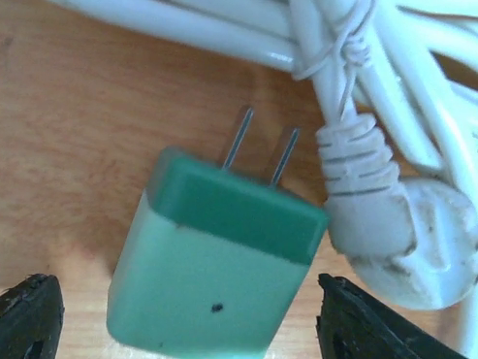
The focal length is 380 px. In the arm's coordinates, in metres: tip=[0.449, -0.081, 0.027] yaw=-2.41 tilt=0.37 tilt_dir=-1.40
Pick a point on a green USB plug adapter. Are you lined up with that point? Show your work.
Green USB plug adapter: pixel (222, 243)
Where the gripper would land: (188, 296)
Gap right in the image ≈ 0.005 m
Gap up in the image ≈ 0.017 m
Image right, in the arm's axes = (cos(yaw), sin(yaw)) = (cos(-2.41), sin(-2.41)) = (-0.744, -0.668)
Image up, in the arm's axes = (-sin(yaw), cos(yaw)) = (0.668, -0.744)
Move = gap right × image right + gap up × image up = 0.005 × (-0.744, -0.668) + 0.017 × (0.668, -0.744) = (0.008, -0.016) m
New position = tip + move = (0.449, -0.081) + (0.008, -0.016) = (0.457, -0.097) m
Distance to move = √(0.008² + (-0.016)²) = 0.018 m
Lined up (within 0.02 m)? 0.018 < 0.02, so yes
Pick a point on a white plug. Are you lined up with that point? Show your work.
White plug: pixel (425, 264)
Where the gripper would land: (188, 296)
Gap right in the image ≈ 0.054 m
Gap up in the image ≈ 0.011 m
Image right, in the arm's axes = (cos(yaw), sin(yaw)) = (cos(-2.41), sin(-2.41)) = (-0.744, -0.668)
Image up, in the arm's axes = (-sin(yaw), cos(yaw)) = (0.668, -0.744)
Move = gap right × image right + gap up × image up = 0.054 × (-0.744, -0.668) + 0.011 × (0.668, -0.744) = (-0.033, -0.044) m
New position = tip + move = (0.449, -0.081) + (-0.033, -0.044) = (0.416, -0.125) m
Distance to move = √((-0.033)² + (-0.044)²) = 0.055 m
Lined up (within 0.02 m)? 0.055 ≥ 0.02, so no
